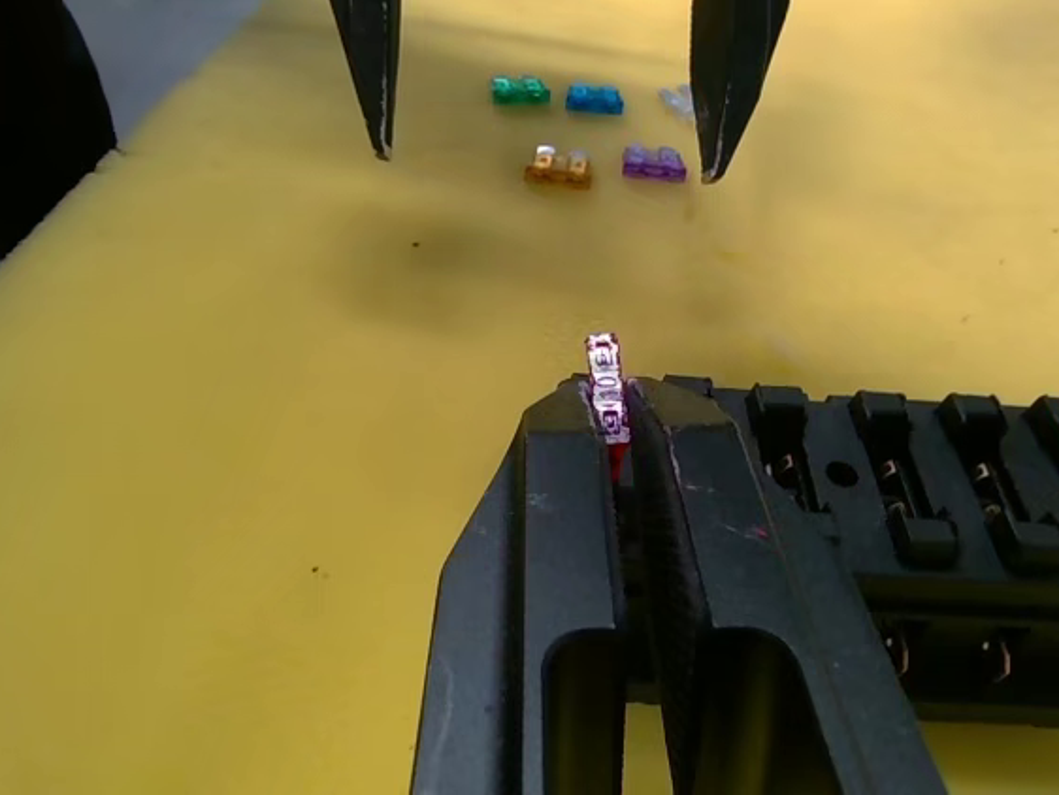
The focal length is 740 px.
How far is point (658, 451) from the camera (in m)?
0.077
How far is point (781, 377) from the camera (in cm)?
17.5
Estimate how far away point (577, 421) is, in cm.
8.0
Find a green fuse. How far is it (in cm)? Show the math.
Location: (526, 89)
Edge pixels: (492, 90), (549, 90)
Size in the image = 549 - 492 = 57 px
True size: about 1.9 cm
Depth = focal length * true size / size in the image = 740 * 1.9 / 57 = 24.7 cm
